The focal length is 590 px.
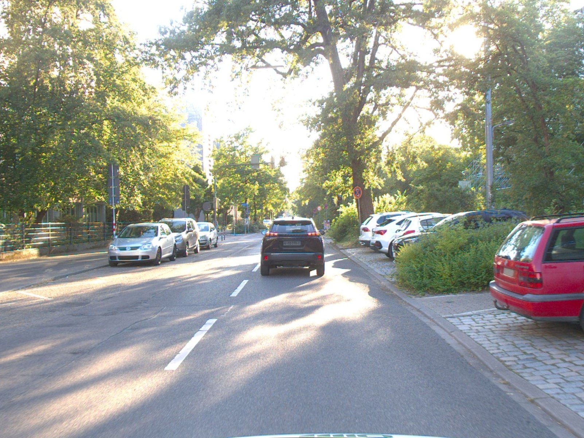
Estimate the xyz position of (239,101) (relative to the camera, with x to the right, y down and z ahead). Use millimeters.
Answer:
(-2728, -5867, 31021)

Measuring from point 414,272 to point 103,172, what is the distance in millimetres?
14865

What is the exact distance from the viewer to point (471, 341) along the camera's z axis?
7.52 metres

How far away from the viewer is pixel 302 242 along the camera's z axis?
1529 centimetres

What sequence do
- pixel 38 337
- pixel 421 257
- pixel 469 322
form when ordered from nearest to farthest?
pixel 38 337, pixel 469 322, pixel 421 257

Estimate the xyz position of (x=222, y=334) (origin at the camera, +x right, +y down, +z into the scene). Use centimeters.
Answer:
(-91, 145, 783)

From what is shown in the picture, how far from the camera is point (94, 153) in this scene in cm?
2348

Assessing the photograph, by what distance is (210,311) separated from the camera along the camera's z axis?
32.8 feet

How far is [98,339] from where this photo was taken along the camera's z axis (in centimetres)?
776

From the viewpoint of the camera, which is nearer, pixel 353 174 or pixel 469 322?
pixel 469 322

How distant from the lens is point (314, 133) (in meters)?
29.7

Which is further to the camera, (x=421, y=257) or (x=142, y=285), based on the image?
(x=142, y=285)

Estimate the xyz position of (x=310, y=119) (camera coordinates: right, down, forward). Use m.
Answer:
(0.97, -4.92, 30.45)

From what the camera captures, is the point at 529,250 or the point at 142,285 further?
the point at 142,285

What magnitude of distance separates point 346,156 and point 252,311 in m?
17.9

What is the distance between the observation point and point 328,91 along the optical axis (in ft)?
82.5

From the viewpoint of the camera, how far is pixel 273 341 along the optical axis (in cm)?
742

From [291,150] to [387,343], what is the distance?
24.1 m

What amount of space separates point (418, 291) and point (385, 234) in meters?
7.77

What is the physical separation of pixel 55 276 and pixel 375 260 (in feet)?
34.1

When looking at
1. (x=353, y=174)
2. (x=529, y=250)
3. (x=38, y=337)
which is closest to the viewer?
(x=529, y=250)

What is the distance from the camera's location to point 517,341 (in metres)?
7.30

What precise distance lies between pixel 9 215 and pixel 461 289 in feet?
72.0
